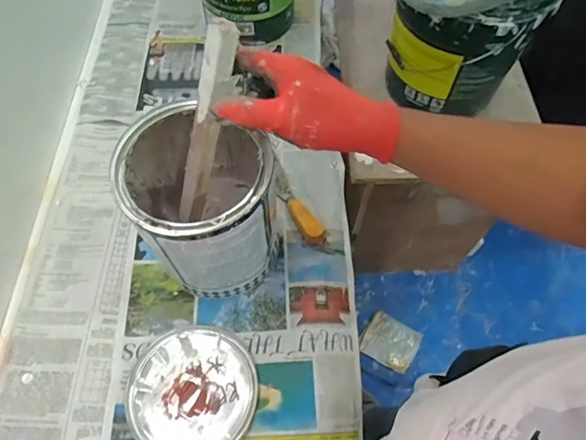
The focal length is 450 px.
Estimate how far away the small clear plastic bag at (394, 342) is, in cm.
141.7
